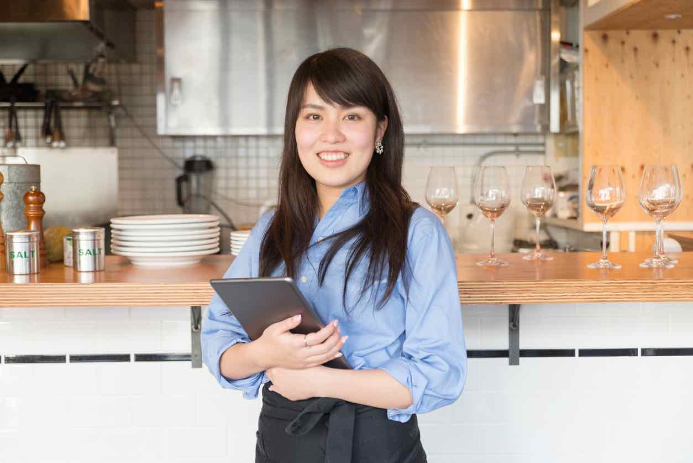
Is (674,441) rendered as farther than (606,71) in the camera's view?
No

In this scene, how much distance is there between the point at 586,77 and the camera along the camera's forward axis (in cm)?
338

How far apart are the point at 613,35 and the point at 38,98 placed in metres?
2.97

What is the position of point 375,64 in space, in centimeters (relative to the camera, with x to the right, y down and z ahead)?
(5, -27, 124)

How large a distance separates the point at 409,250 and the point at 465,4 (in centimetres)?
281

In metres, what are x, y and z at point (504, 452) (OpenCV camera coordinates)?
(0.40, 0.56, 1.93)

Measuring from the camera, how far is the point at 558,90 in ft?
12.4

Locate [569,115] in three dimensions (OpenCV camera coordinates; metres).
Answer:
(1.07, -0.55, 3.62)

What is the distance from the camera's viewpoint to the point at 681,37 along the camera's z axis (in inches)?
131

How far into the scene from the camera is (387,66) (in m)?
3.74

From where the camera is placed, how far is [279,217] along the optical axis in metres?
1.35

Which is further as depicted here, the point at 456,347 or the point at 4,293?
the point at 4,293

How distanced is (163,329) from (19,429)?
1.45ft

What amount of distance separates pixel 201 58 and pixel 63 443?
231cm

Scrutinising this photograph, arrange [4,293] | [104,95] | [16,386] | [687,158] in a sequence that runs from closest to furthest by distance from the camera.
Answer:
1. [4,293]
2. [16,386]
3. [687,158]
4. [104,95]

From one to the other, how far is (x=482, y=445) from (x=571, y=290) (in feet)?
1.87

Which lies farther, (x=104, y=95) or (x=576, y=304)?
(x=104, y=95)

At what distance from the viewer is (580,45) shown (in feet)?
11.2

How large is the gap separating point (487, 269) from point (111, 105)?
3022mm

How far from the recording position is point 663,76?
3.36m

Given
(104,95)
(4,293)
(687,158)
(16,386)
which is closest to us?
(4,293)

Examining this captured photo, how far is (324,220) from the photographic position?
1307 millimetres

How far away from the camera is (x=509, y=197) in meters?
1.76
